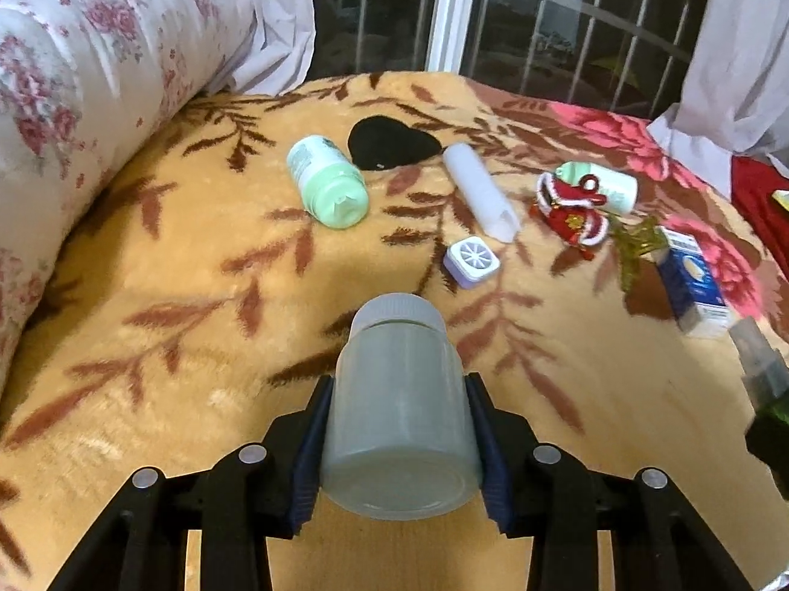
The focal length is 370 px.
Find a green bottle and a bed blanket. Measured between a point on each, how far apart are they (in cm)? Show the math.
Green bottle: at (330, 188), depth ≈ 24.6 cm
Bed blanket: at (158, 278), depth ≈ 22.0 cm
Gap in the image plane ≈ 13.6 cm
Depth gap = 24.6 − 22.0 = 2.6 cm
Straight-line distance = √(gap in the image plane² + depth gap²) = √(13.6² + 2.6²) = 13.8 cm
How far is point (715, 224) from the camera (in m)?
0.41
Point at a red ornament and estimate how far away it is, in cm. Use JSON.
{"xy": [571, 206], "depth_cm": 28.7}
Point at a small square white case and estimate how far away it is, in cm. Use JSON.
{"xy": [472, 260], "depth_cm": 25.1}
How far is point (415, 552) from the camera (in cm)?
12.4
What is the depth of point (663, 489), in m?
0.06
